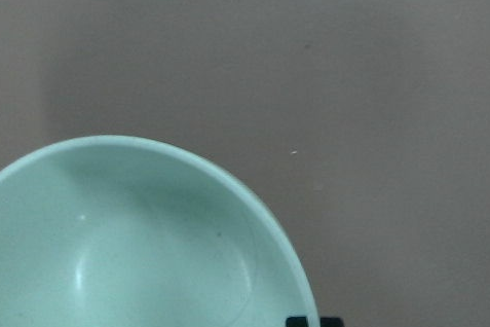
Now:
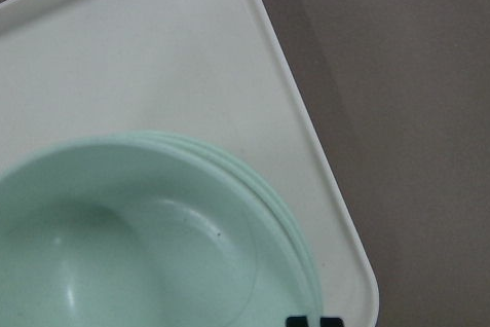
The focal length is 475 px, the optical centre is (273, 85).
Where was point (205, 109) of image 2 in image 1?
out of view
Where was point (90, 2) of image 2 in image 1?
out of view
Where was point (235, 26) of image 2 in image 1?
out of view
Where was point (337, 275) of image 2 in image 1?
out of view
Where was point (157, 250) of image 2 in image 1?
out of view
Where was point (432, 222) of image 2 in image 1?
out of view
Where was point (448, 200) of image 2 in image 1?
out of view
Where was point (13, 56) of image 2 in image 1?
out of view
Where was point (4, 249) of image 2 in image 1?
out of view
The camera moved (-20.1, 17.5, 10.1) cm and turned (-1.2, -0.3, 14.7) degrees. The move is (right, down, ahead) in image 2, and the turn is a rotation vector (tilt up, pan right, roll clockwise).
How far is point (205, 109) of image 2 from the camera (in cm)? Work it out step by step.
Match in image 1: out of view, so can't triangulate
Depth ~ 23.5 cm
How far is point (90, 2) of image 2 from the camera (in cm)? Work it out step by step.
Match in image 1: out of view, so can't triangulate
Depth ~ 24.2 cm
